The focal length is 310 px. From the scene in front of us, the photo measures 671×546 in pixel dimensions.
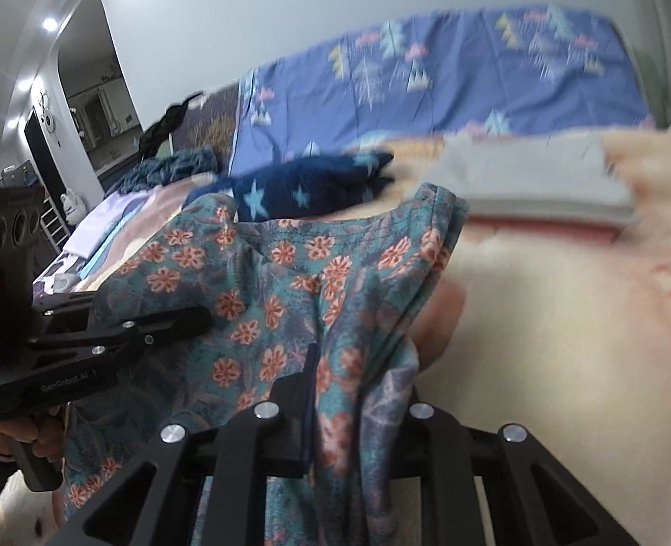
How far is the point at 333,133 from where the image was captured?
0.965 metres

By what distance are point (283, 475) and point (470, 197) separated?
0.258 meters

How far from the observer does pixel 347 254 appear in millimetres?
161

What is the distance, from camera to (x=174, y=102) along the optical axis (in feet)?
4.665

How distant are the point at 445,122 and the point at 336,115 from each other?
0.368 m

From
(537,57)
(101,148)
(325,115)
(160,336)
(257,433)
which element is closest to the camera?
(257,433)

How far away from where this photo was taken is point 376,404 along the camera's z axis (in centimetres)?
7.9

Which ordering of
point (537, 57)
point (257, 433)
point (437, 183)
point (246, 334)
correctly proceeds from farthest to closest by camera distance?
point (537, 57)
point (437, 183)
point (246, 334)
point (257, 433)

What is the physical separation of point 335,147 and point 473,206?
32.09 inches

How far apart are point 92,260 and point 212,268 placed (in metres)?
0.845

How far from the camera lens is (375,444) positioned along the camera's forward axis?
0.071 metres

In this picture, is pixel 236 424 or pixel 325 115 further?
pixel 325 115

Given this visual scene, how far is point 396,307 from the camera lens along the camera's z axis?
9.9cm

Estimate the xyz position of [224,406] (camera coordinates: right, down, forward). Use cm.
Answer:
(-6.0, 7.1, 14.5)

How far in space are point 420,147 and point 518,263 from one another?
1.303 ft

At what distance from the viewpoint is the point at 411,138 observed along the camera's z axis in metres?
0.616

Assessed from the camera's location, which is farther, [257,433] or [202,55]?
[202,55]

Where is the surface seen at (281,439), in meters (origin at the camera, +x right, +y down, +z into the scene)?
(-0.014, 0.043, 0.071)

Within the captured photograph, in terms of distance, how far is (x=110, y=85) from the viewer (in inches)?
104.39

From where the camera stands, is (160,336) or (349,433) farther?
(160,336)

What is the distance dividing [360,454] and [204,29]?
1770 mm

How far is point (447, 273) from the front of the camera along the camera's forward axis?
222 millimetres

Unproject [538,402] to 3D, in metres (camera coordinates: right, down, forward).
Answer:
(0.102, 0.066, 0.120)
